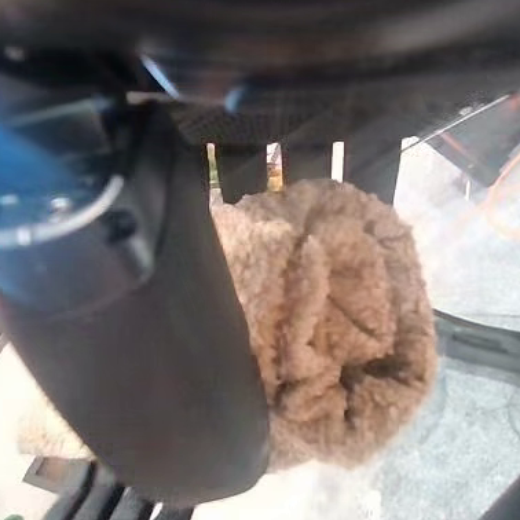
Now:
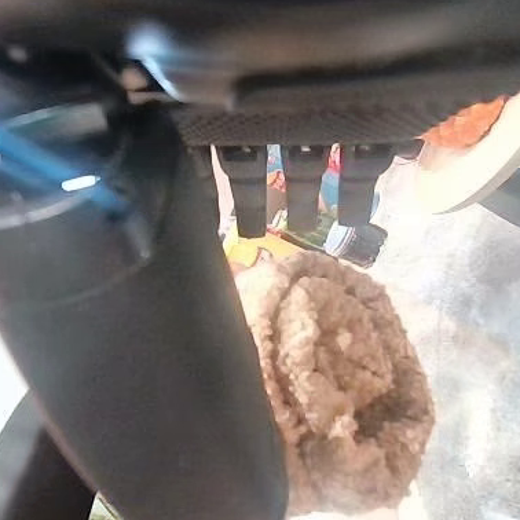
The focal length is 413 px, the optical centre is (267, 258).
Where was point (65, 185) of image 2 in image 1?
moved
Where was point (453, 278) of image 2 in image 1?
hidden
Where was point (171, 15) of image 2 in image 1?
on the gripper
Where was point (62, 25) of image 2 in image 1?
on the gripper
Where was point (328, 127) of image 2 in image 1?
on the gripper
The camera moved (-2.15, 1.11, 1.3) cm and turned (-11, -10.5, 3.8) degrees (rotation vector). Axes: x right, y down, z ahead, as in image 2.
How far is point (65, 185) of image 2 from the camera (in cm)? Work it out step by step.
Match in image 1: it moved, so can't triangulate
Depth ≈ 5.5 cm
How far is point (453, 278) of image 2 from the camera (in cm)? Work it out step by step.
Match in image 1: hidden, so can't triangulate
Depth ≈ 39.6 cm
